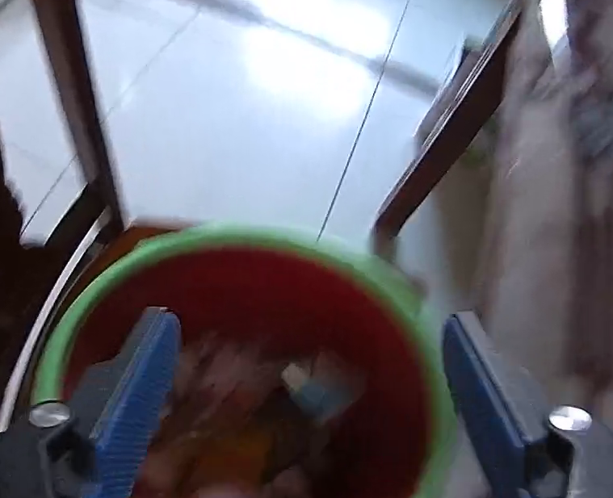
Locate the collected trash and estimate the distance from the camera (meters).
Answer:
(244, 450), 0.404 meters

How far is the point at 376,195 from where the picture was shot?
47.40 inches

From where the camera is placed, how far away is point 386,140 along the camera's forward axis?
1.291 metres

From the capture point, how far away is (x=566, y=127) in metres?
0.333

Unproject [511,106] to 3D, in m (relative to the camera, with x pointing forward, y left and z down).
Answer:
(0.406, -0.185, -0.123)

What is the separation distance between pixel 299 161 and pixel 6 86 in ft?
2.641

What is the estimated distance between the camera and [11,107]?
1067 mm

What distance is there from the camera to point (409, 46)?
150.6 centimetres

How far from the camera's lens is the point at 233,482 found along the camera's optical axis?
38.4 cm

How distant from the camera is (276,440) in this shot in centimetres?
41.9

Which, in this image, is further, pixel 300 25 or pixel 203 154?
pixel 300 25

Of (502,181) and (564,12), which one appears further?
(564,12)

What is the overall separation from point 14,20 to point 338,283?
4.648ft

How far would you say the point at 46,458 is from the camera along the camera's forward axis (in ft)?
0.219

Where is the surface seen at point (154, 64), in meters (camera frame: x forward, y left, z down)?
(1.233, 0.412, -0.491)

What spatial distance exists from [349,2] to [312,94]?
0.507 m

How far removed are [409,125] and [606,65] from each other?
95.5cm

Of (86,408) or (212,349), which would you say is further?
(212,349)
